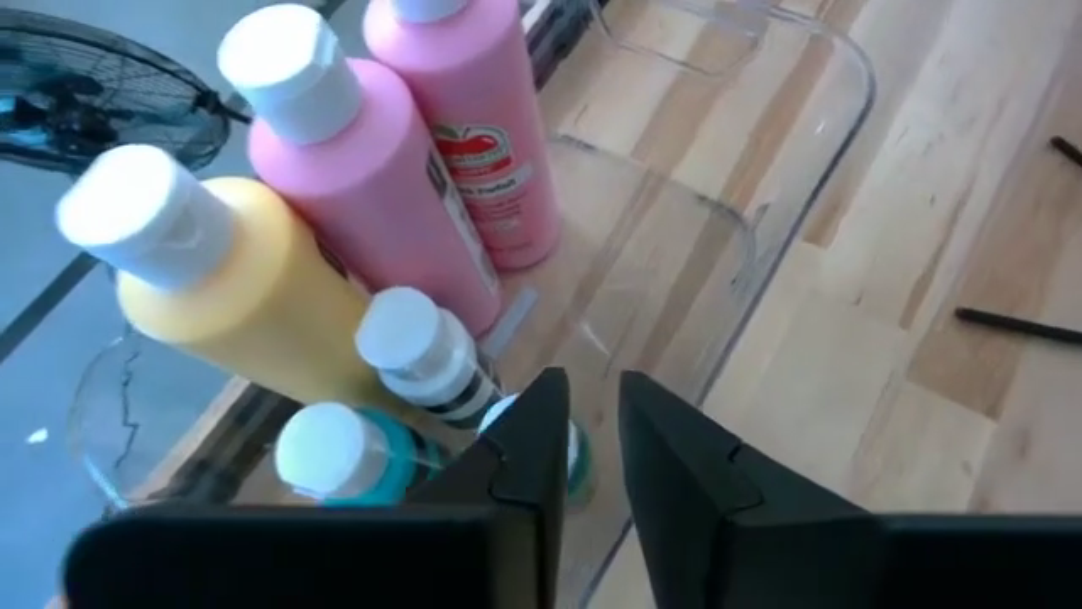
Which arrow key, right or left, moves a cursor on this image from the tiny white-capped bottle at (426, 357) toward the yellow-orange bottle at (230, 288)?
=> Left
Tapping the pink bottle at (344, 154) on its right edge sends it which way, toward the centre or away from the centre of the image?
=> Away from the centre
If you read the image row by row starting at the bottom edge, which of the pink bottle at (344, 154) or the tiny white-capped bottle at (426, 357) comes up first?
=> The tiny white-capped bottle
